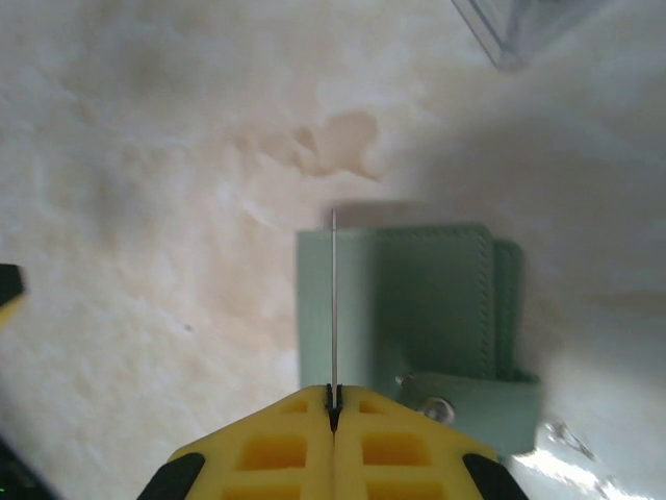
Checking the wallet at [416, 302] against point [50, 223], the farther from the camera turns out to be point [50, 223].
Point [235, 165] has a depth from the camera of 19.6 cm.
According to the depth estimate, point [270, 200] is 18.5 cm from the camera.
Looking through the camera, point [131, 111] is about 24.1 cm away.
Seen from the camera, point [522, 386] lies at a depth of 12.3 cm.
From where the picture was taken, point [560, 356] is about 12.5 cm away.
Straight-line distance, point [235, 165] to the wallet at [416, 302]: 11.3 cm.
